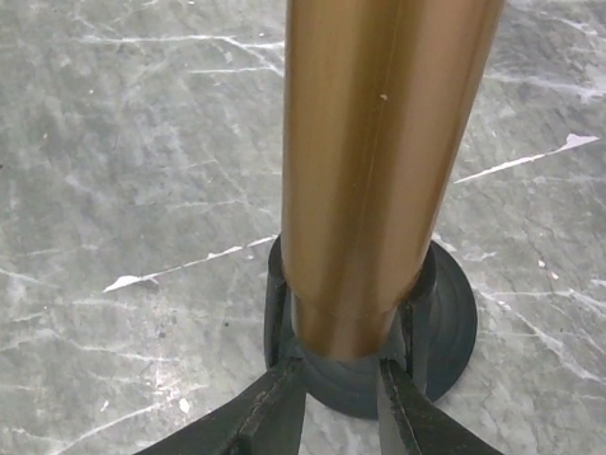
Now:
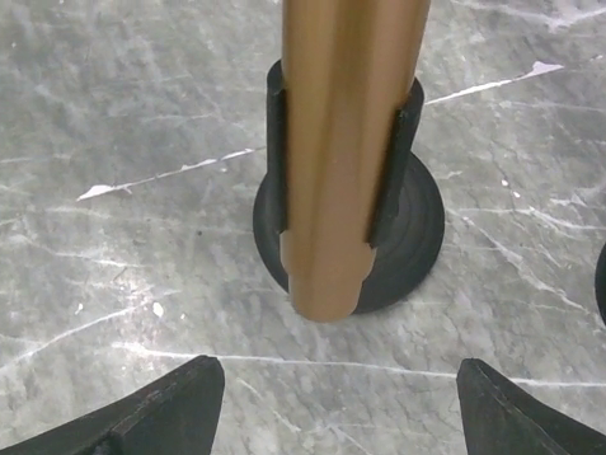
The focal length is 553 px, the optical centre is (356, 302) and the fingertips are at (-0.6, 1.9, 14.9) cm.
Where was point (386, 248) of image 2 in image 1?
[422, 343]
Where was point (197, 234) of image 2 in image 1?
[224, 325]
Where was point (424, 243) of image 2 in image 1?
[459, 334]
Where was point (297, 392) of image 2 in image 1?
out of view
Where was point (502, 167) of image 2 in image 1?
[538, 246]
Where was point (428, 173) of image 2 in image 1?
[457, 266]
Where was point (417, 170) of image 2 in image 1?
[446, 266]
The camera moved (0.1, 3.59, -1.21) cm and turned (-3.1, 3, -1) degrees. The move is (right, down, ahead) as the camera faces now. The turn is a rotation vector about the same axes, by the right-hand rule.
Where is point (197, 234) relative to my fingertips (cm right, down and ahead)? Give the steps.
Same point in image 1: (224, 325)
Lens distortion: small
With the camera's turn undone = (224, 325) rotated by (3.1, -3, 1) degrees = (193, 293)
Parallax in y = 293 - 234 = 59 px
Pixels from centre = 293 - 302 = -9 px
Depth = (focal length * move down - pixels from centre * move ahead) / parallax = (553 * 3.59 - (-9) * (-1.21)) / 59 = (1985.27 - 10.89) / 59 = 1974.38 / 59 = 33.5 cm
Right of the camera = (x - centre x) * depth / focal length = (197 - 356) * 33.5 / 553 = -9.6 cm
Down from the camera = (y - centre y) * depth / focal length = (234 - 302) * 33.5 / 553 = -4.1 cm
From the fingertips = (right, down, depth) - fingertips = (-9.6, -4.1, 33.5) - (-0.6, 1.9, 14.9) = (-9.0, -6.0, 18.6) cm
Would closing now pinch that exact spot? no
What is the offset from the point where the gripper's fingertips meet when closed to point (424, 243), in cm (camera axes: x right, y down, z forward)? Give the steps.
Same point in image 1: (459, 334)
Lens distortion: small
With the camera's turn undone = (459, 334) rotated by (3.1, -3, 1) degrees = (429, 305)
Parallax in y = 305 - 243 = 62 px
Pixels from centre = 305 - 302 = 3 px
Depth = (focal length * move down - pixels from centre * move ahead) / parallax = (553 * 3.59 - 3 * (-1.21)) / 62 = (1985.27 - (-3.63)) / 62 = 1988.9 / 62 = 32.1 cm
Right of the camera = (x - centre x) * depth / focal length = (424 - 356) * 32.1 / 553 = 3.9 cm
Down from the camera = (y - centre y) * depth / focal length = (243 - 302) * 32.1 / 553 = -3.4 cm
From the fingertips = (right, down, depth) - fingertips = (3.9, -3.4, 32.1) - (-0.6, 1.9, 14.9) = (4.5, -5.3, 17.2) cm
Would closing now pinch that exact spot? no
